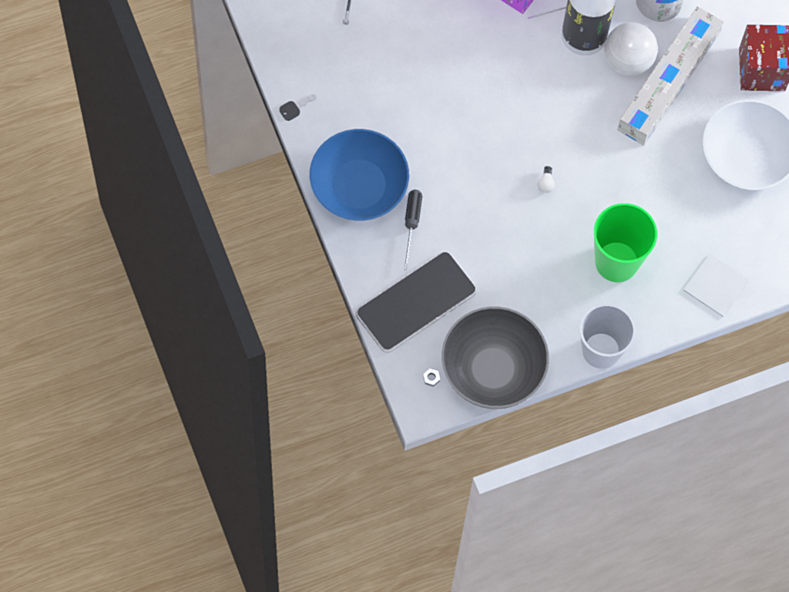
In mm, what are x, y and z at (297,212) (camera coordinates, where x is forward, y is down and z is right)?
(4480, -144, -167)

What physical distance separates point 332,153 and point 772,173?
1.969 ft

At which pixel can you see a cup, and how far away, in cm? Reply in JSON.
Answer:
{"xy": [606, 334], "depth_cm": 344.9}

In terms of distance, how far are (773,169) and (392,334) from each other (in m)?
0.57

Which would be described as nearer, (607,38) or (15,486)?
(607,38)

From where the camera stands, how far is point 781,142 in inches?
139.64

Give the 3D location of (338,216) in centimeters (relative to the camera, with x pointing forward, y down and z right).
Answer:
(346.3, -10.7, -7.5)

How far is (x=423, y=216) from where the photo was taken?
11.503 ft

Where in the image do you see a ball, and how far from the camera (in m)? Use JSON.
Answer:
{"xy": [631, 48], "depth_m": 3.527}

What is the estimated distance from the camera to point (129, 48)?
2945 mm

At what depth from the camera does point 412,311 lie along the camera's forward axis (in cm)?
344.9

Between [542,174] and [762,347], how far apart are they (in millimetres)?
1012

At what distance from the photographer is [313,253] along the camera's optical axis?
445.4cm

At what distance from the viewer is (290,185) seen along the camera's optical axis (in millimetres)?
4497

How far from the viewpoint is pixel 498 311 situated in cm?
341.5

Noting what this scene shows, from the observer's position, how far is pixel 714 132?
354.3 cm

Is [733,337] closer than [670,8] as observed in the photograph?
No

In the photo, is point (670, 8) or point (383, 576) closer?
point (670, 8)

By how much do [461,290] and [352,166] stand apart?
0.23m
